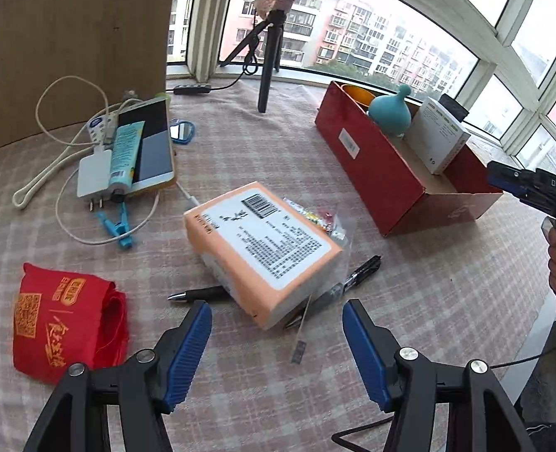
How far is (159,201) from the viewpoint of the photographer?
25.2 centimetres

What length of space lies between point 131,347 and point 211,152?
9.77 inches

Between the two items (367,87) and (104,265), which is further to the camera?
(367,87)

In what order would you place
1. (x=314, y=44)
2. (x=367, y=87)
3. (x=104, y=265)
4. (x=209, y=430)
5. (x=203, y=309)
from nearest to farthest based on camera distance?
(x=203, y=309) → (x=209, y=430) → (x=104, y=265) → (x=314, y=44) → (x=367, y=87)

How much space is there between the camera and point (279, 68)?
0.513 m

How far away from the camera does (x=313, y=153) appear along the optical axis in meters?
0.365

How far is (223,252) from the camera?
17.8 centimetres

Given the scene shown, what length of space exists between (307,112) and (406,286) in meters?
0.347

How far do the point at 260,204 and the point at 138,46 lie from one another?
31.4 centimetres

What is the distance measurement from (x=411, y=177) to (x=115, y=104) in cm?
40.9

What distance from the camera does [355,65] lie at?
1.802 ft

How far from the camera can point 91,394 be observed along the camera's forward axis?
0.051 metres

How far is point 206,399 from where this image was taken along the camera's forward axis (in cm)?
15.8

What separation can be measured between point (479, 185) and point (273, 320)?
479 mm

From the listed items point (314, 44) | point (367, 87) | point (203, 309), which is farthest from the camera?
point (367, 87)

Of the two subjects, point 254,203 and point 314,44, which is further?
point 314,44

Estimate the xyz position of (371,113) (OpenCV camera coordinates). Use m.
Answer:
(0.129, -0.156, 0.311)

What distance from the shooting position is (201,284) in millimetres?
213

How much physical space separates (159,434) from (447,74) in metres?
0.995

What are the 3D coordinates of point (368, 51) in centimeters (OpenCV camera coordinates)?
(23.4, -45.5, 51.7)

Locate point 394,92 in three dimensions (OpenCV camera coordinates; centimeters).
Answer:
(35.7, -41.3, 64.5)

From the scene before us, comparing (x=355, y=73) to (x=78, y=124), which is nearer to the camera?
(x=78, y=124)

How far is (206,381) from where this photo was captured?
6.55 inches
